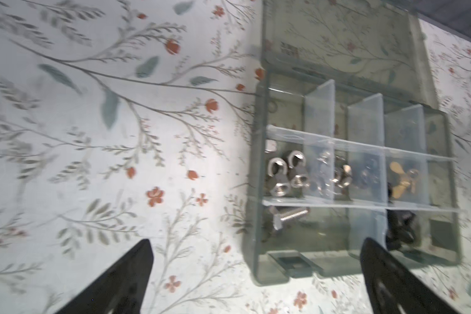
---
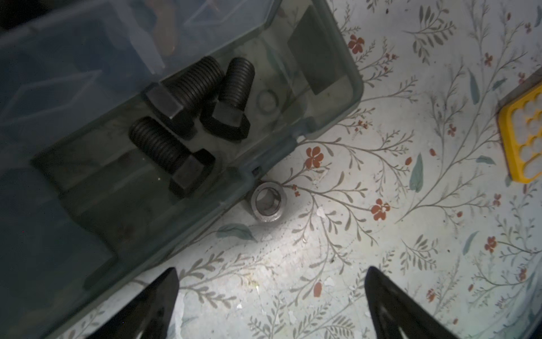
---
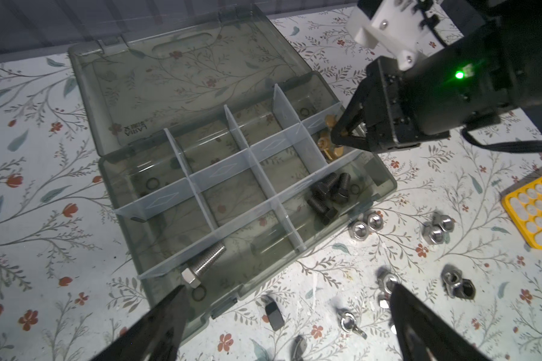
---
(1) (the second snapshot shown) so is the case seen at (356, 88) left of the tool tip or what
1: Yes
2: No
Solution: 2
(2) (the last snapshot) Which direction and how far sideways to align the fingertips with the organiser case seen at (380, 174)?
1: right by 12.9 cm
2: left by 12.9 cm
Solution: 1
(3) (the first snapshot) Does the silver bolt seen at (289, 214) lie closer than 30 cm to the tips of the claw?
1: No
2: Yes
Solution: 2
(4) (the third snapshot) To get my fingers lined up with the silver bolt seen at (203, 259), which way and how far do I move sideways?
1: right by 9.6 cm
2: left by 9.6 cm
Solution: 2
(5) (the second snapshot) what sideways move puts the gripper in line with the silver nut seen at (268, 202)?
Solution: Left by 0.1 cm
